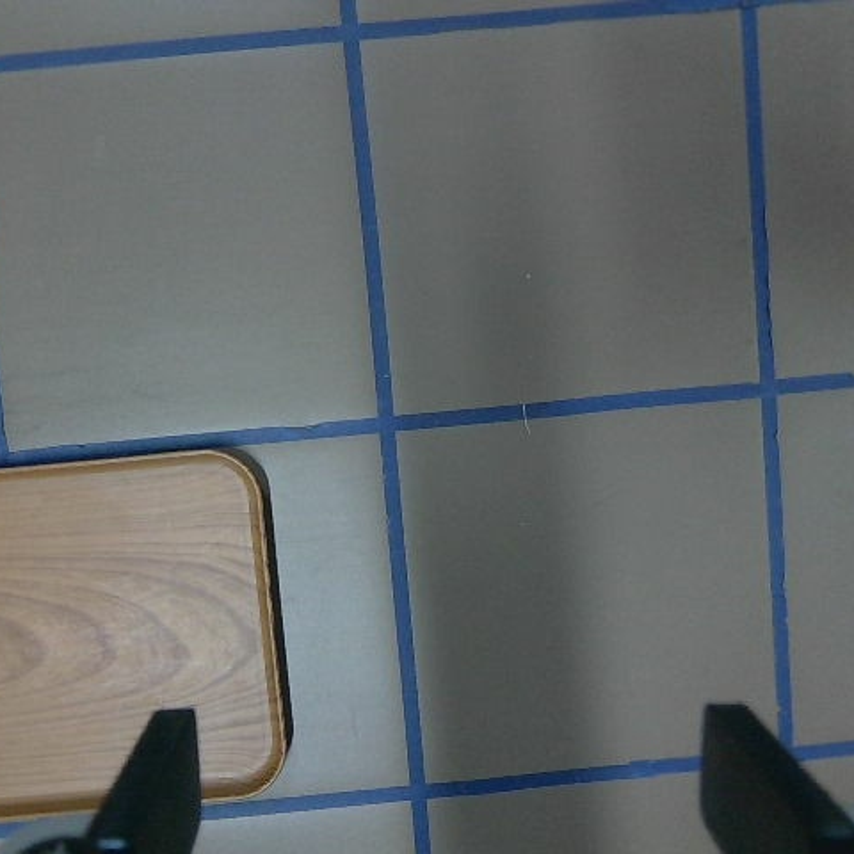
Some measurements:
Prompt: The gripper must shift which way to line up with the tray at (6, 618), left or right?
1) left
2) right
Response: 1)

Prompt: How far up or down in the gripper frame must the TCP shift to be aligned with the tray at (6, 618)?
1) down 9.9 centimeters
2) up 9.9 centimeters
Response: 1)

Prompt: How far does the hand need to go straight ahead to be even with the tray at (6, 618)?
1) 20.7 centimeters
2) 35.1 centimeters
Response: 2)

